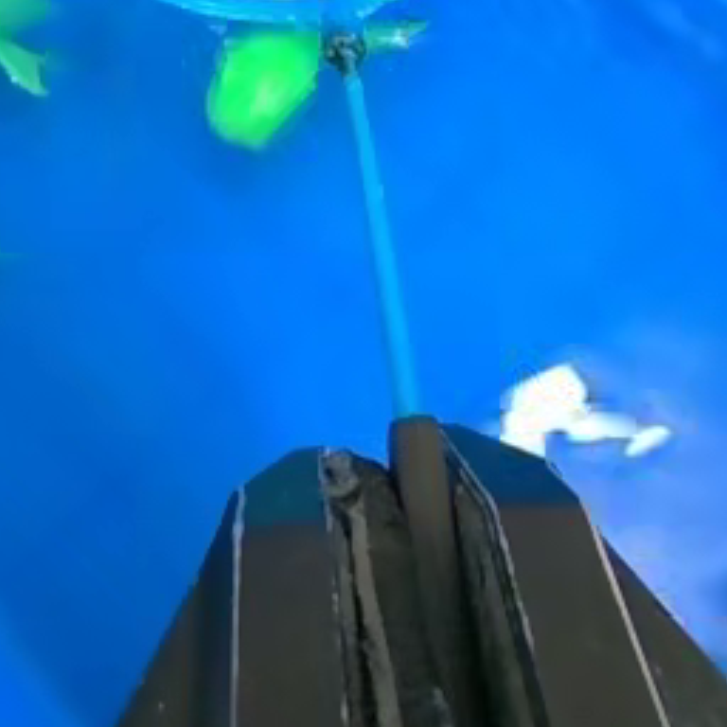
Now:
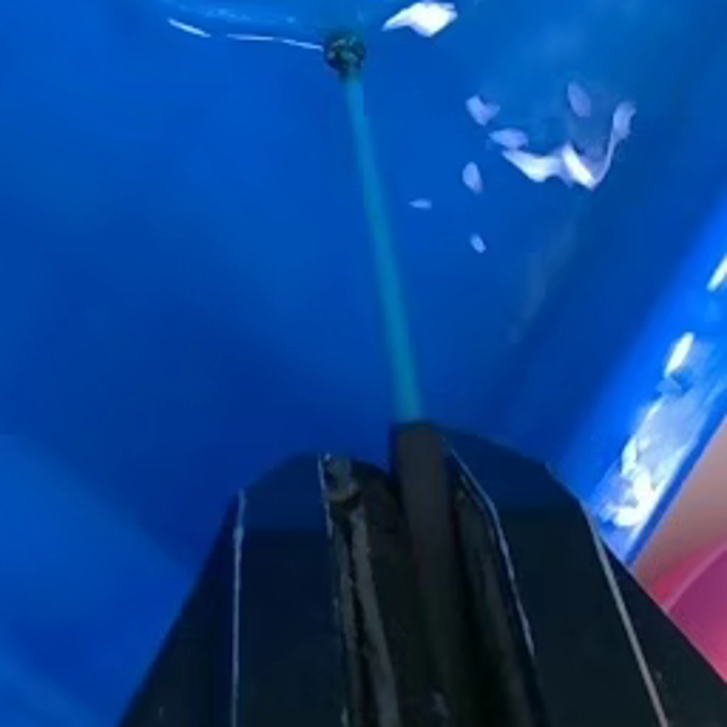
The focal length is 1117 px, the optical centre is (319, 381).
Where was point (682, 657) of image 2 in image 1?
on the gripper
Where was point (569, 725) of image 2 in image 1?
on the gripper
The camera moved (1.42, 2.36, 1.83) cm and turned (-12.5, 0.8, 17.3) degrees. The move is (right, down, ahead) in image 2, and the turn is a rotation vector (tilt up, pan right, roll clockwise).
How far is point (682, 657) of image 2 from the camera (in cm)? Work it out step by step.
In image 1: it moves with the camera, so can't triangulate
Estimated depth ≈ 6.4 cm
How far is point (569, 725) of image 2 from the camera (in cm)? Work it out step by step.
In image 1: it moves with the camera, so can't triangulate
Estimated depth ≈ 5.9 cm
